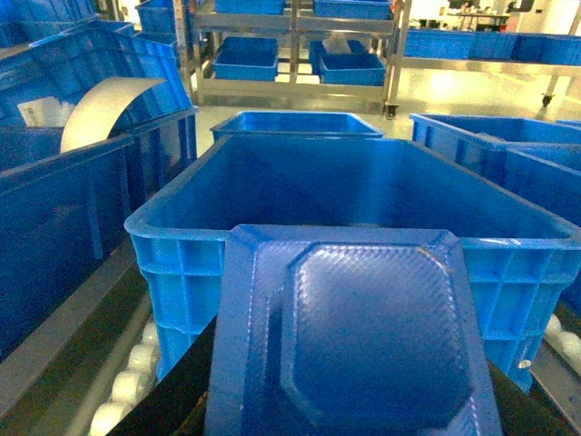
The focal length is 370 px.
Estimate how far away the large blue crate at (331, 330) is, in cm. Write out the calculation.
Physical size: about 4.5 cm
Edge pixels: (216, 330), (478, 330)
Size in pixels = 478 - 216 = 262 px
Depth = focal length * physical size / size in pixels = 370 * 4.5 / 262 = 6.4 cm
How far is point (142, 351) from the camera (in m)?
0.36
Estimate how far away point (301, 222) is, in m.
0.66
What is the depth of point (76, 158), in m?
0.43
